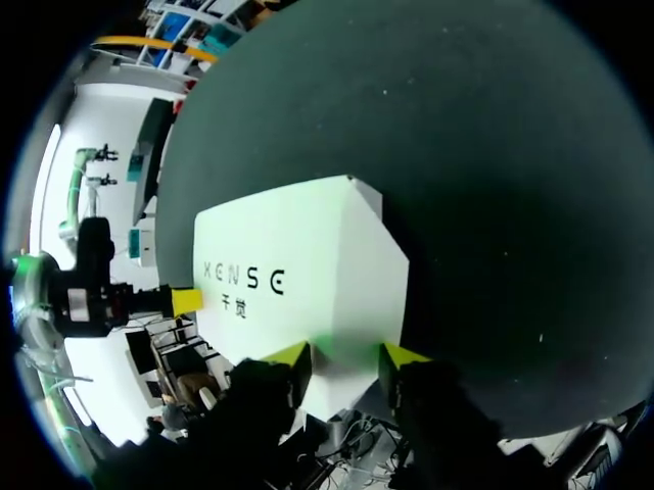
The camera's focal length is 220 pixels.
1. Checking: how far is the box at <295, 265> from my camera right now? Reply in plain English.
Roughly 114 mm from the viewpoint.
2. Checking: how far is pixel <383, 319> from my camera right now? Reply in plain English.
Roughly 110 mm from the viewpoint.
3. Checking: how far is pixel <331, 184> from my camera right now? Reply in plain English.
Roughly 106 mm from the viewpoint.
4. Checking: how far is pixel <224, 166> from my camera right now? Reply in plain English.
Roughly 238 mm from the viewpoint.
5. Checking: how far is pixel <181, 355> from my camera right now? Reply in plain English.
Roughly 1791 mm from the viewpoint.
